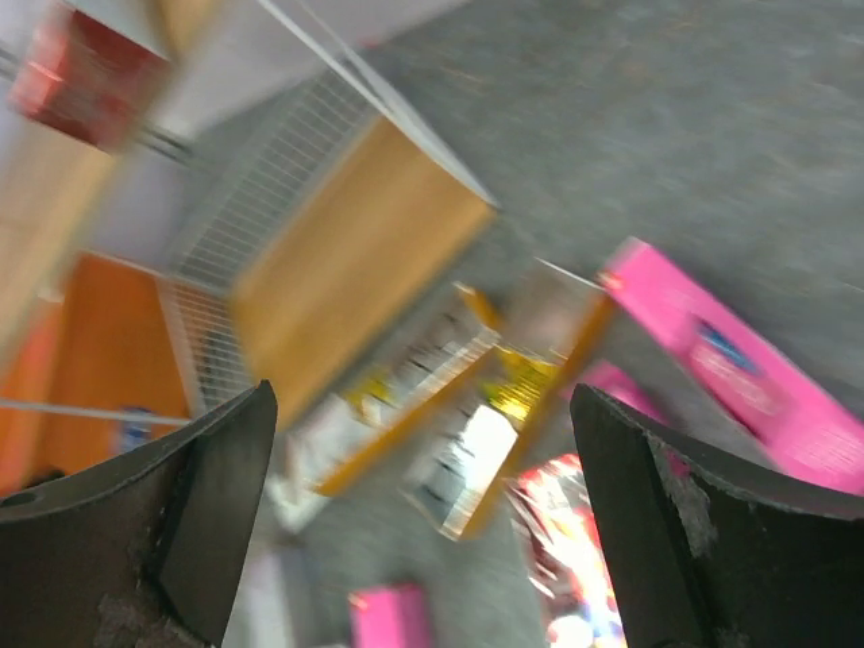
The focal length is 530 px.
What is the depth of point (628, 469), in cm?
10.9
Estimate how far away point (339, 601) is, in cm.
41.5
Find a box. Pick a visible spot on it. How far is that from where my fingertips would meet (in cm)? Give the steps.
Where the fingertips would meet: pixel (422, 399), depth ≈ 14.9 cm
Box: pixel (807, 435), depth ≈ 24.8 cm
Forward = object depth - fingertip depth = 24.8 - 14.9 = 9.9 cm
Right of the fingertips ≈ 18.2 cm
Down from the fingertips ≈ 3.2 cm
Distance = √(forward² + right² + down²) = √(9.9² + 18.2² + 3.2²) = 21.0 cm
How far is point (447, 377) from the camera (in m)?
0.362
